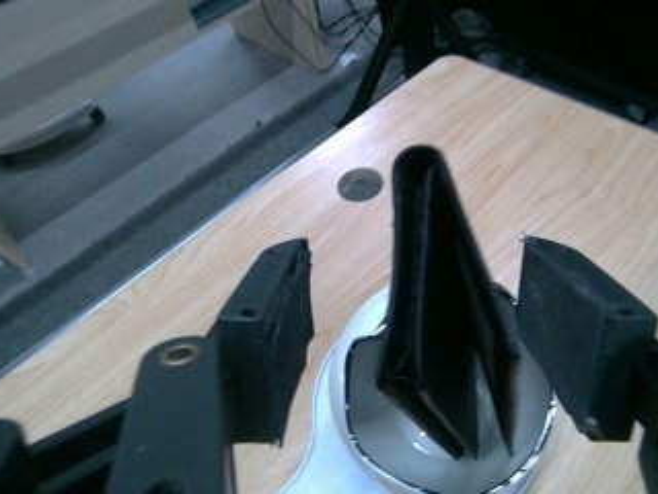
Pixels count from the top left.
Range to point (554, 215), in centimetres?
Around 40.2 cm.
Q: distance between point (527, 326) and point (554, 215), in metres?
Around 0.353 m.
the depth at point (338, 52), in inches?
Around 68.6 in.
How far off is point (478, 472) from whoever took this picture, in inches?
Around 10.0 in.
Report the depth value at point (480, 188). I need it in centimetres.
Around 43.9 cm.
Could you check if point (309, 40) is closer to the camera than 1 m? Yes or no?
No.
